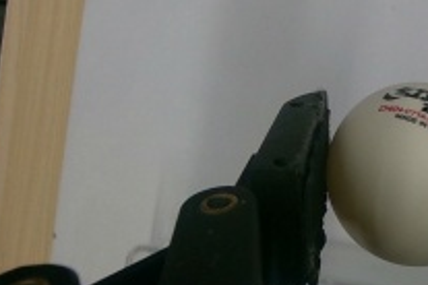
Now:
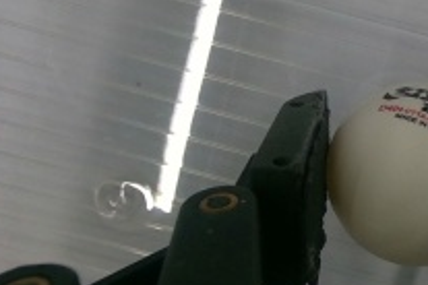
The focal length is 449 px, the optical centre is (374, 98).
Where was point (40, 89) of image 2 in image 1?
out of view
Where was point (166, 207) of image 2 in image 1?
out of view
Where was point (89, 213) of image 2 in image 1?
out of view
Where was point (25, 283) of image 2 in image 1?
on the gripper
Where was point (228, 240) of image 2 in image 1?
on the gripper
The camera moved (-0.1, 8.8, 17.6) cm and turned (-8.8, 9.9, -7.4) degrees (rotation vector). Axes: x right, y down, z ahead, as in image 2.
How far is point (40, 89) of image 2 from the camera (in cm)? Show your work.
Match in image 1: out of view, so can't triangulate
Estimated depth: about 14.0 cm
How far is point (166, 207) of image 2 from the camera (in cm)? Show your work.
Match in image 1: out of view, so can't triangulate
Estimated depth: about 14.4 cm
